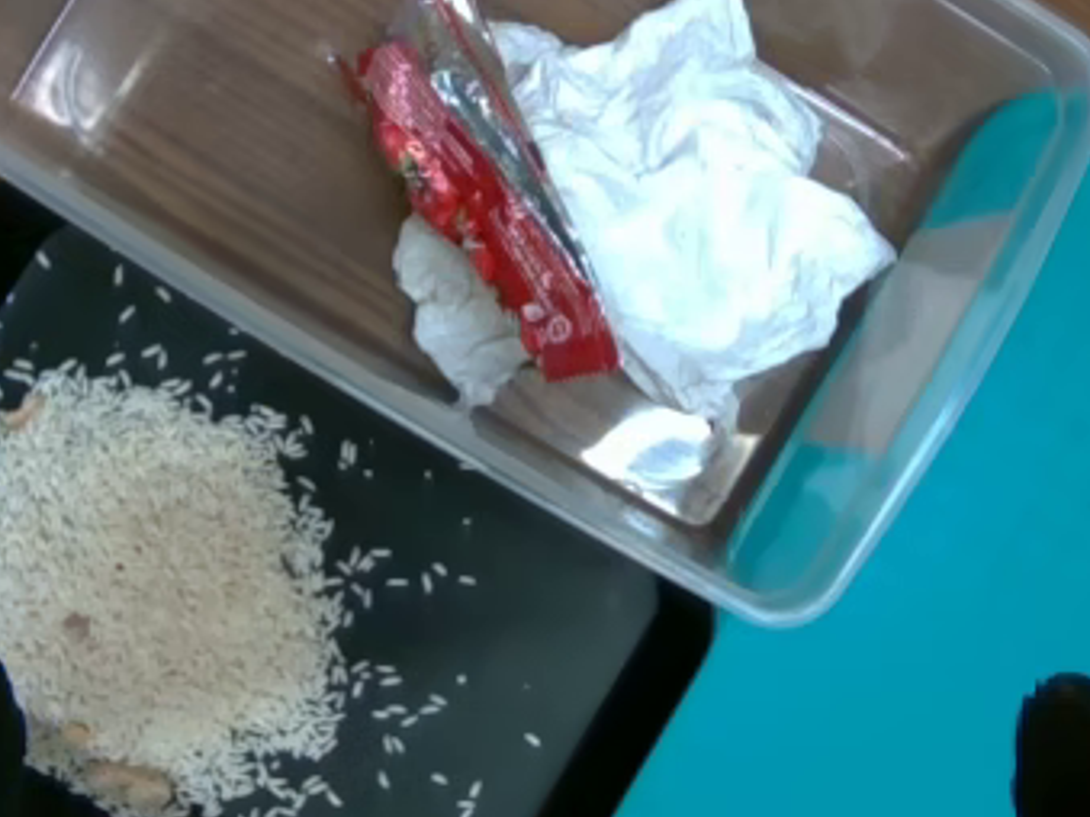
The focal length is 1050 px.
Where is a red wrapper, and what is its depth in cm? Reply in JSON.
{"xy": [426, 75], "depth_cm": 32.3}
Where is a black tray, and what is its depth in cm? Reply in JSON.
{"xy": [573, 638], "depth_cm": 36.3}
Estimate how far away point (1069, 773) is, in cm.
8.7
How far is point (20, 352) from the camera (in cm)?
35.6
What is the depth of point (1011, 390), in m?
0.379
